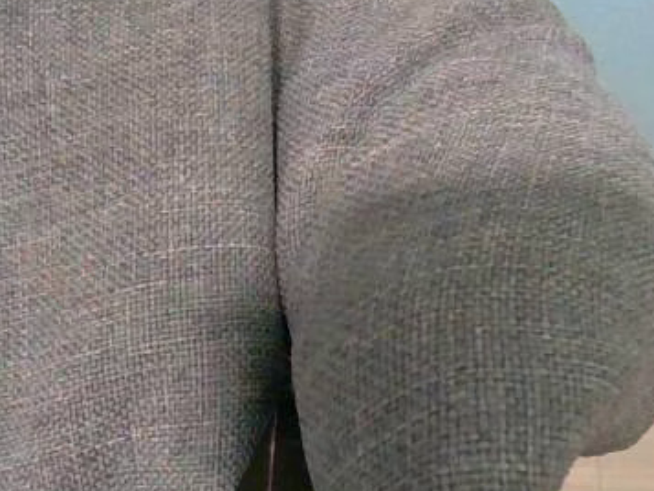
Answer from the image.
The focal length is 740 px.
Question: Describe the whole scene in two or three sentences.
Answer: Grey woven fabric fills most of the view, forming two padded-looking shapes that meet at a dark vertical seam. A pale blue surface shows at the top right, and a small patch of light tan surface is visible at the bottom right. No gripper fingers can be clearly made out.

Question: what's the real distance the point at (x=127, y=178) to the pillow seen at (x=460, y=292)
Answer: About 0.054 metres.

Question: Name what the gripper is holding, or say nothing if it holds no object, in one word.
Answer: Nothing

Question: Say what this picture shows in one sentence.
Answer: The picture shows a close-up of grey woven upholstery-like fabric on two soft shapes pressed side by side.

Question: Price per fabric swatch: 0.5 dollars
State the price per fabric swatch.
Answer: 0.5 dollars

